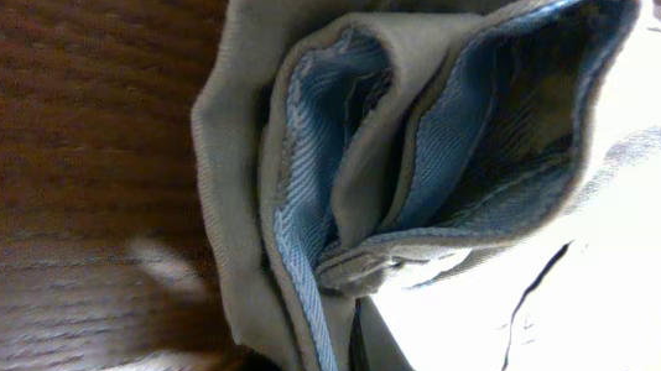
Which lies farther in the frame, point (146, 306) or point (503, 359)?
point (503, 359)

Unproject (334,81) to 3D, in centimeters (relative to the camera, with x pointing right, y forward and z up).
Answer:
(0.1, 6.7, 1.8)

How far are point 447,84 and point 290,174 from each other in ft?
0.103

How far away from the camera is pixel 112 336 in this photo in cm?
7.3

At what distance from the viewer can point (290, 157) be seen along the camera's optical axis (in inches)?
2.67

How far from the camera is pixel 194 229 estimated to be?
74 millimetres

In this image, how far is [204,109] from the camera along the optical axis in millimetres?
62

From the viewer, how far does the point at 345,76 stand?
0.068 m

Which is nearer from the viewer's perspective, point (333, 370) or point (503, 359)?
point (333, 370)

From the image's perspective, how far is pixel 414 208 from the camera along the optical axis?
0.080 metres

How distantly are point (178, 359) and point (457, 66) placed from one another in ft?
0.262

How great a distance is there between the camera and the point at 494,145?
0.270 feet

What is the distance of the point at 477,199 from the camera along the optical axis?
8.2 centimetres

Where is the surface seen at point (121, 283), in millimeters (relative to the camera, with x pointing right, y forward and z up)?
(-36, 69, -17)

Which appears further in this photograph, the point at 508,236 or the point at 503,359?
the point at 503,359

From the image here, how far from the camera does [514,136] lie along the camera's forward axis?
0.081m

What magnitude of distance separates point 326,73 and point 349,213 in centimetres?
2.6

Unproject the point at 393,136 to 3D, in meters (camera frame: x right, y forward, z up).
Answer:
(0.011, 0.072, 0.009)

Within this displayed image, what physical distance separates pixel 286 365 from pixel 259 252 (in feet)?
0.064

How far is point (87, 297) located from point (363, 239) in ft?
0.162
